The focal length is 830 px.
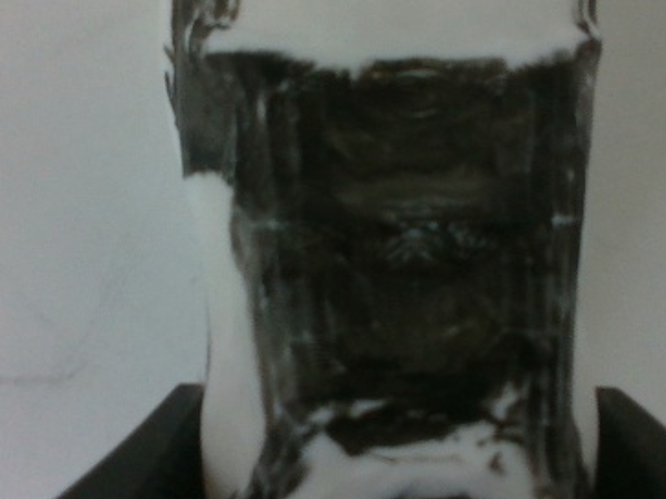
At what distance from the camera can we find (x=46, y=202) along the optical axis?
0.417ft

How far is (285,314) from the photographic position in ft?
0.26

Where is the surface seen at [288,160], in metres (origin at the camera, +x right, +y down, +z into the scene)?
(-0.004, -0.009, 0.079)

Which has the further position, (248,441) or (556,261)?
(556,261)

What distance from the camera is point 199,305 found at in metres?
0.13

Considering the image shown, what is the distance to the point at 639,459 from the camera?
0.09 metres

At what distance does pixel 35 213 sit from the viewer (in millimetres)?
127

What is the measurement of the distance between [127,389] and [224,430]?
0.170 feet

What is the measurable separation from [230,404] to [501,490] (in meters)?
0.03

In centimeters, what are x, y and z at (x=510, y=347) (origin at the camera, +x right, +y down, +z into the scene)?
(1.7, 0.9, 7.9)

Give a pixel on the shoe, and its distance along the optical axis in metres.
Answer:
[397, 263], 0.079 metres

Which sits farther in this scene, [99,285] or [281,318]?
[99,285]

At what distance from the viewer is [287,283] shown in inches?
3.10

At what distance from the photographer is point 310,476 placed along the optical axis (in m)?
0.08

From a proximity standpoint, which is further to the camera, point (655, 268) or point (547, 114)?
point (655, 268)

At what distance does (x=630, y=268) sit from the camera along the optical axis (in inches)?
5.77

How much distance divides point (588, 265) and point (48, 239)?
0.298 feet

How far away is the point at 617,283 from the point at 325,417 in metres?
0.09
